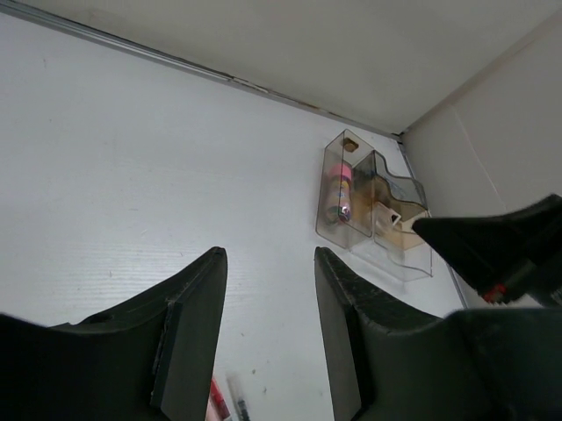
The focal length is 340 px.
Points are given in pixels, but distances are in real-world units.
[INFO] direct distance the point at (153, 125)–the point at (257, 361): 363 mm
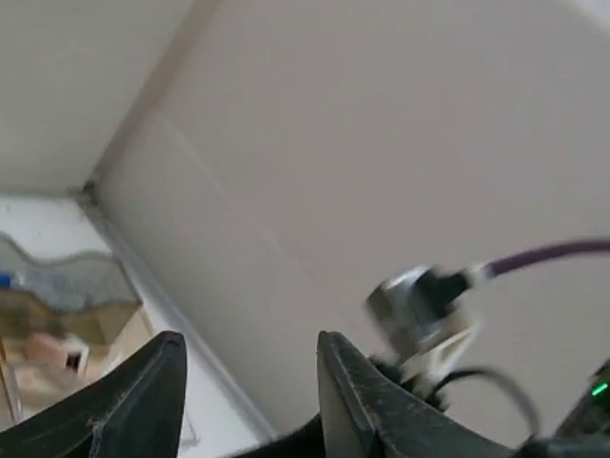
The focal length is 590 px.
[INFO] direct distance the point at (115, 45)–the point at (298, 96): 227 mm
